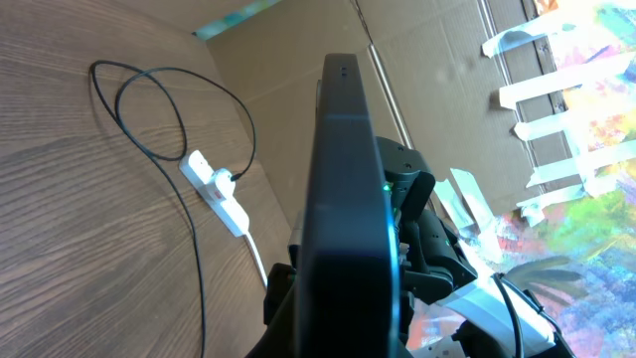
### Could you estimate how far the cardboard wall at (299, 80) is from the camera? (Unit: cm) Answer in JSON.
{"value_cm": 94.4}

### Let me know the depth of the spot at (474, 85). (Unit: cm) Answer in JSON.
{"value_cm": 87.9}

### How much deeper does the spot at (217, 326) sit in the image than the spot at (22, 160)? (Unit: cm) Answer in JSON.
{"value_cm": 19.5}

